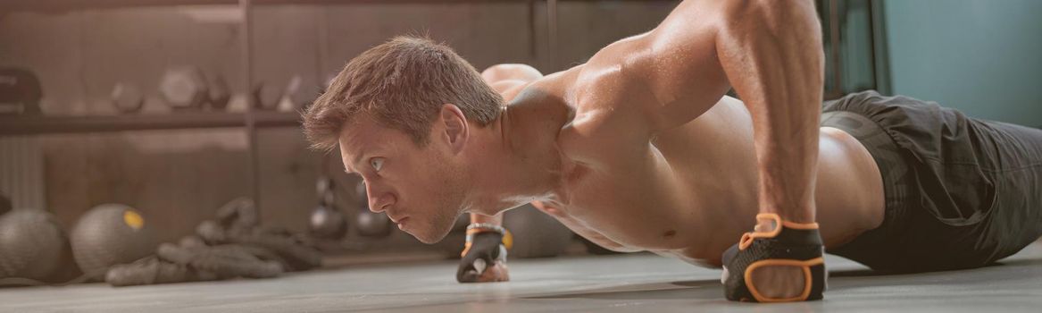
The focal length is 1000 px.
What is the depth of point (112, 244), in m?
3.486
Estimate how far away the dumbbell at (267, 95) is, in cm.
445.3
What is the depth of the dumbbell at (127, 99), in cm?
439.8
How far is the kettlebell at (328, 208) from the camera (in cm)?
423.4
